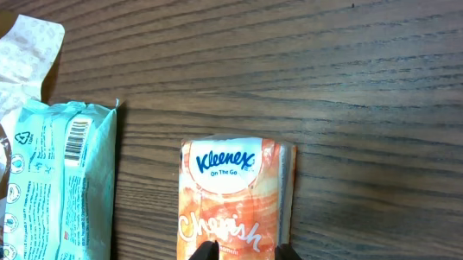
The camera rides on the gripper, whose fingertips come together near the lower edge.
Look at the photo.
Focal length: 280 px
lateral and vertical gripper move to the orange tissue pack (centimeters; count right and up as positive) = (0.3, 2.4)
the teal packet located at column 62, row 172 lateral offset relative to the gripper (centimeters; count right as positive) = -11.4
